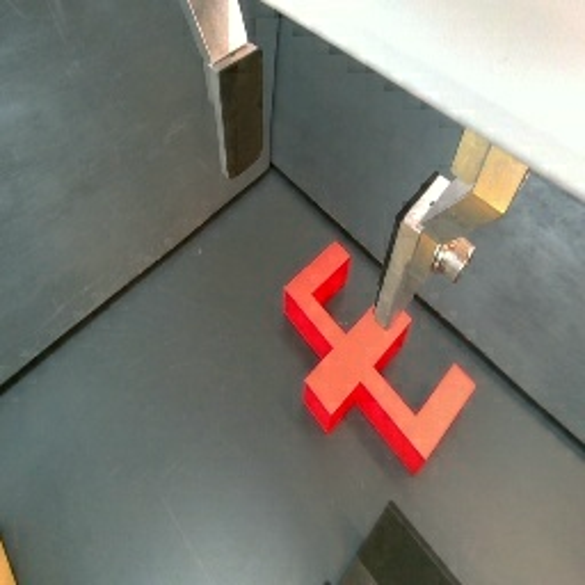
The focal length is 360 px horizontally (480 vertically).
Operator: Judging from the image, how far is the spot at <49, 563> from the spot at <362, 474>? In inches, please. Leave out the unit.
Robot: 9
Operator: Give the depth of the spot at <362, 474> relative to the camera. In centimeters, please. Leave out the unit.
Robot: 28
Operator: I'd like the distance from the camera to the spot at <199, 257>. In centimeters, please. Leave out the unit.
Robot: 38
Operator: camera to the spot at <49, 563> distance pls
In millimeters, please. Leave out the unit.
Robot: 249
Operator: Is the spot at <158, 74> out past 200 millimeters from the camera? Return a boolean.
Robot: True
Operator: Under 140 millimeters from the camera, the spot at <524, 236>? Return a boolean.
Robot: False
